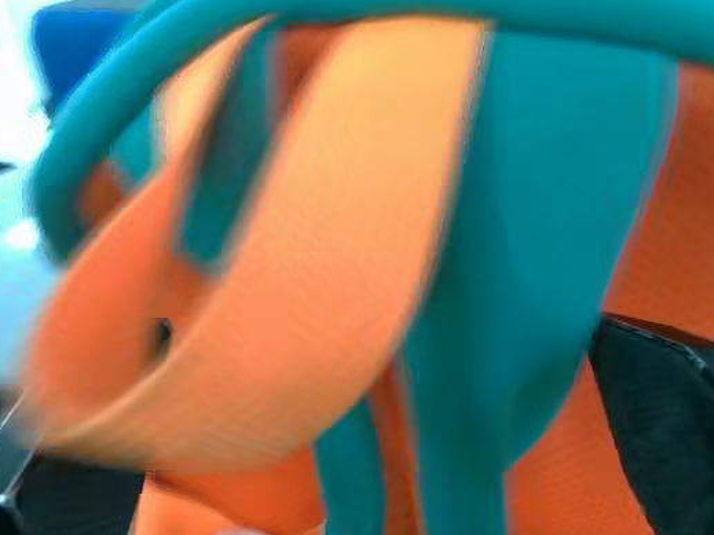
Between the surface at (101, 273) and the surface at (347, 484), the more distant from the lens is the surface at (347, 484).
As far as I can tell, the surface at (501, 455) is 9.2 centimetres from the camera.
The distance from the camera to the surface at (524, 420) exceeds that to the surface at (368, 0) by 2.7 centimetres.
The surface at (581, 299) has a depth from the camera of 8.7 centimetres.
